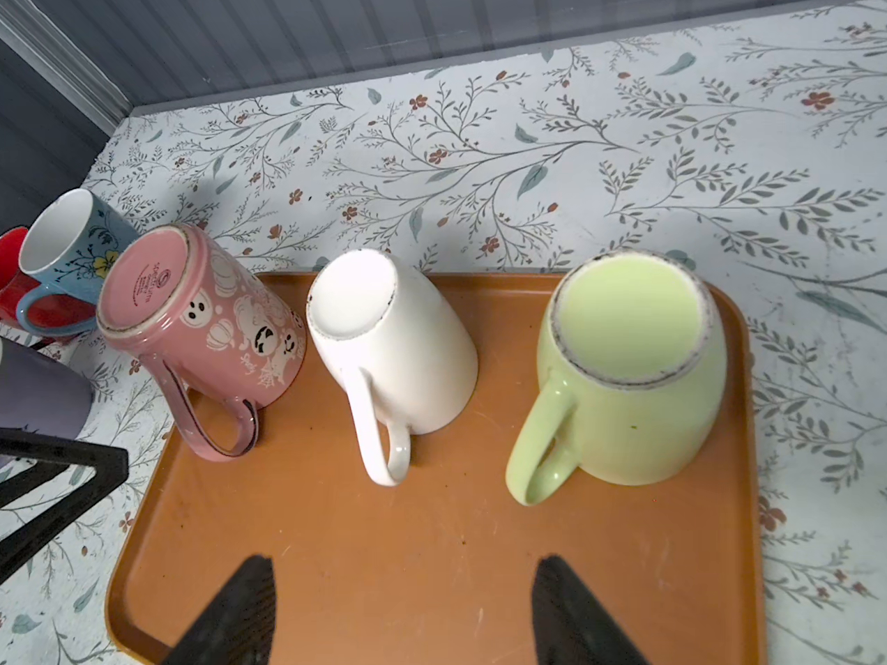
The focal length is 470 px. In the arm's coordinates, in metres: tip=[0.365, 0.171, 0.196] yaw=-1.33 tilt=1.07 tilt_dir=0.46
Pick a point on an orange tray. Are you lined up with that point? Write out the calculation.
Orange tray: at (402, 656)
Where the gripper would land, going straight down: (537, 614)
Error right in the picture ≈ -0.072 m
Error up in the picture ≈ -0.018 m
Picture right, in the arm's axes = (cos(yaw), sin(yaw)) = (cos(-1.33), sin(-1.33)) = (0.238, -0.971)
Picture up, in the arm's axes = (-sin(yaw), cos(yaw)) = (0.971, 0.238)
Move = error right * picture right + error up * picture up = -0.072 * (0.238, -0.971) + (-0.018) * (0.971, 0.238) = (-0.035, 0.066) m
New position = tip + move = (0.365, 0.171) + (-0.035, 0.066) = (0.330, 0.237) m
Length of the move = sqrt((-0.035)^2 + 0.066^2) = 0.075 m
Lined up (within 0.02 m)? 0.075 >= 0.02, so no
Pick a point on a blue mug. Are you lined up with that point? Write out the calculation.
Blue mug: at (81, 234)
Where the gripper would land, going straight down: (537, 614)
Error right in the picture ≈ -0.312 m
Error up in the picture ≈ 0.241 m
Picture right, in the arm's axes = (cos(yaw), sin(yaw)) = (cos(-1.33), sin(-1.33)) = (0.238, -0.971)
Picture up, in the arm's axes = (-sin(yaw), cos(yaw)) = (0.971, 0.238)
Move = error right * picture right + error up * picture up = -0.312 * (0.238, -0.971) + 0.241 * (0.971, 0.238) = (0.160, 0.360) m
New position = tip + move = (0.365, 0.171) + (0.160, 0.360) = (0.525, 0.531) m
Length of the move = sqrt(0.160^2 + 0.360^2) = 0.394 m
Lined up (within 0.02 m)? 0.394 >= 0.02, so no
